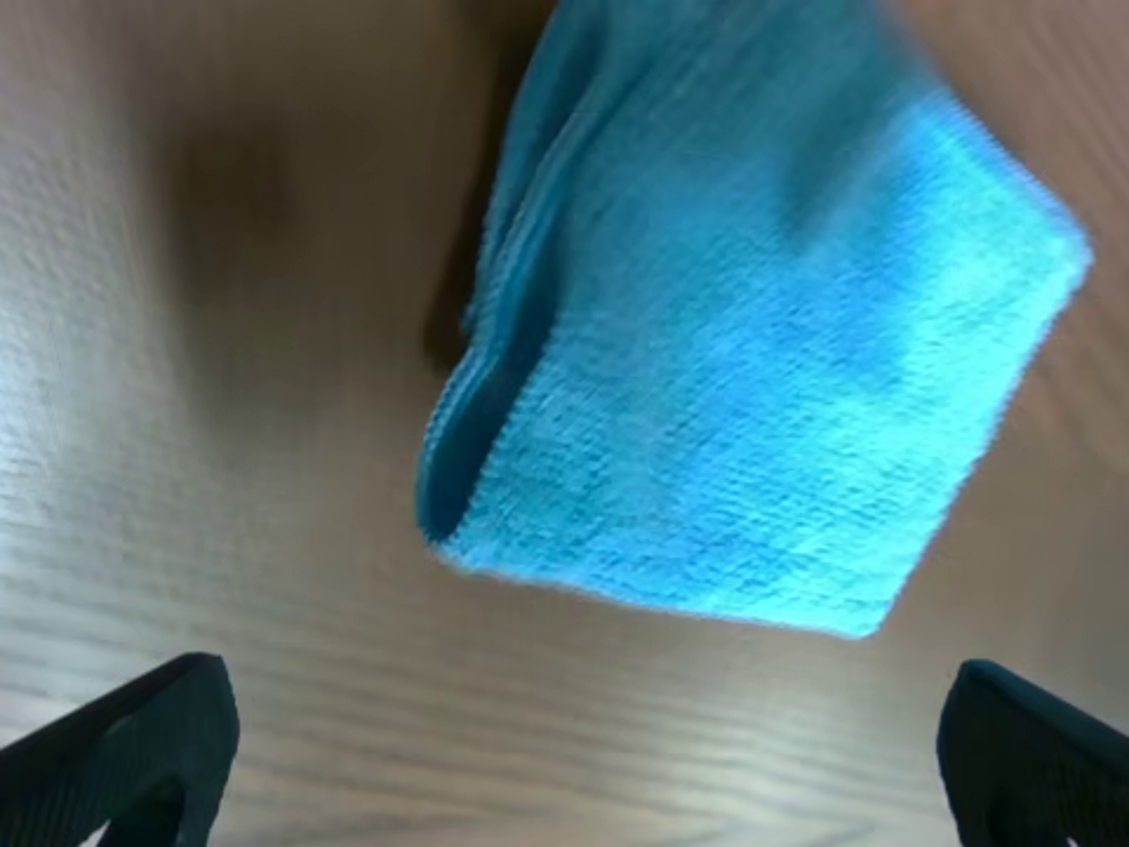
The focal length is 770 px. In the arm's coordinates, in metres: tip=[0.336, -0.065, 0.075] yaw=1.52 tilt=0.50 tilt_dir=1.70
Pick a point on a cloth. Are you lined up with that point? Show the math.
Cloth: pixel (786, 262)
Going straight down, the gripper lands at: (445, 528)
Gap right in the image ≈ 0.067 m
Gap up in the image ≈ 0.043 m
Image right, in the arm's axes = (cos(yaw), sin(yaw)) = (cos(1.52), sin(1.52)) = (0.051, 0.999)
Image up, in the arm's axes = (-sin(yaw), cos(yaw)) = (-0.999, 0.051)
Move = gap right * image right + gap up * image up = 0.067 * (0.051, 0.999) + 0.043 * (-0.999, 0.051) = (-0.040, 0.069) m
Goal = tip + move = (0.336, -0.065) + (-0.040, 0.069) = (0.296, 0.004) m
Distance to move = sqrt((-0.040)^2 + 0.069^2) = 0.080 m
Lined up (within 0.02 m)? 0.080 >= 0.02, so no
